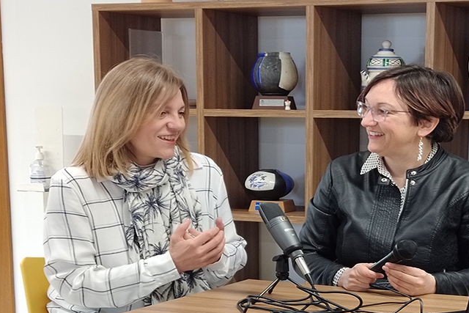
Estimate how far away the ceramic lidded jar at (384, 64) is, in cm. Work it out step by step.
Edge pixels: (361, 85), (403, 59)
Actual span across the view ≈ 19.8 cm
Span in pixels = √((403 - 361)² + (85 - 59)²) = 49 px
Focal length ≈ 730 px
Depth = focal length × actual span / span in pixels = 730 × 19.8 / 49 = 295.0 cm
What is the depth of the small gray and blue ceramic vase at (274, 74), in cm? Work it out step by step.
Edge pixels: (251, 74), (298, 74)
Actual span across the view ≈ 20.0 cm
Span in pixels = 298 - 251 = 47 px
Depth = focal length × actual span / span in pixels = 730 × 20.0 / 47 = 310.6 cm
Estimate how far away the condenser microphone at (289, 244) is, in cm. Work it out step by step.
Edge pixels: (261, 202), (313, 286)
Actual span across the view ≈ 23.1 cm
Span in pixels = √((313 - 261)² + (286 - 202)²) = 99 px
Depth = focal length × actual span / span in pixels = 730 × 23.1 / 99 = 170.3 cm
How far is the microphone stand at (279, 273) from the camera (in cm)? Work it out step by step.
Edge pixels: (284, 254), (269, 294)
Actual span across the view ≈ 10.8 cm
Span in pixels = √((284 - 269)² + (294 - 254)²) = 43 px
Depth = focal length × actual span / span in pixels = 730 × 10.8 / 43 = 183.3 cm
